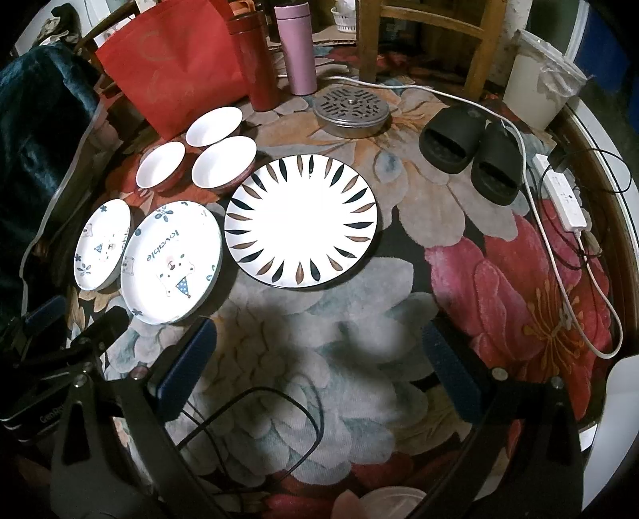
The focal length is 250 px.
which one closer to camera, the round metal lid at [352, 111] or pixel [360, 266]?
pixel [360, 266]
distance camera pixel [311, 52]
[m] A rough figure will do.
0.37 m
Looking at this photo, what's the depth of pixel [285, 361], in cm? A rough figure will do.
27 cm
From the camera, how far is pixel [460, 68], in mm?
492 mm
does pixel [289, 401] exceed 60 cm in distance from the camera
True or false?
false
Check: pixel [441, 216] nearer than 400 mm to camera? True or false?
true
